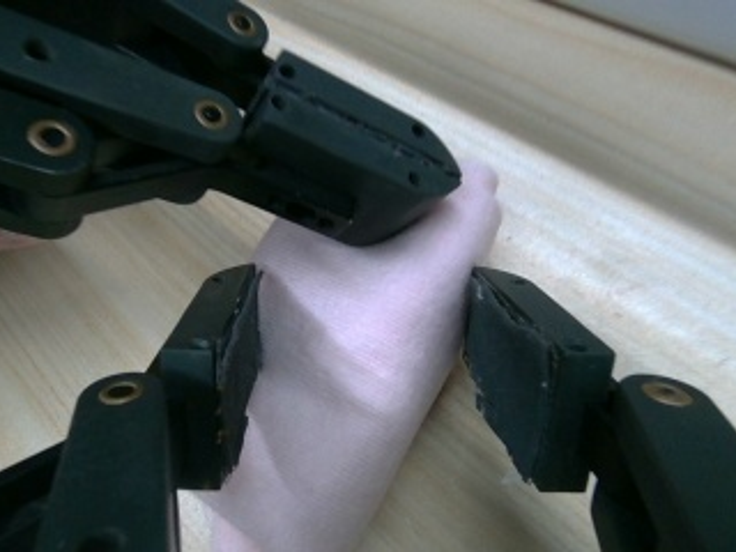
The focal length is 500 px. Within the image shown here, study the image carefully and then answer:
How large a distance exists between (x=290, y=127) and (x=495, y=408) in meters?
0.055

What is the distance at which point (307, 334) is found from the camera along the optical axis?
86 mm

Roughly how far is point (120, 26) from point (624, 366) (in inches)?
4.72

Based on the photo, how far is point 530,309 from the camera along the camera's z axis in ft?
0.254

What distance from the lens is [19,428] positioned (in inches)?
5.15

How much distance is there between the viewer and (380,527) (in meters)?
0.109

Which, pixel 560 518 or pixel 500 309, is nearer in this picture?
pixel 500 309

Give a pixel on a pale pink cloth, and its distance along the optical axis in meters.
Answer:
(357, 380), 0.082 meters

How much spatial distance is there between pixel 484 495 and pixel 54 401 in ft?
0.379

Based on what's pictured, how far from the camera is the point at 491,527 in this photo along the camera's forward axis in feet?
0.349

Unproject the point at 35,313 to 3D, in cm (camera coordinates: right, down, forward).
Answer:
(-10.1, 1.2, 14.3)

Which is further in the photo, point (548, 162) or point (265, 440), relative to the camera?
point (548, 162)

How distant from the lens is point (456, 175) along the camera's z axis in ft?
0.321

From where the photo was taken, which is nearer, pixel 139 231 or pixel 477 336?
pixel 477 336

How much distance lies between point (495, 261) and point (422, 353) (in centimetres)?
4.9

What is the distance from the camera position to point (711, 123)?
130mm

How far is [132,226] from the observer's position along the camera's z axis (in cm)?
14.9

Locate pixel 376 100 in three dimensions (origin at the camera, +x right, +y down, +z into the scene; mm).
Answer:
(1, -33, 93)
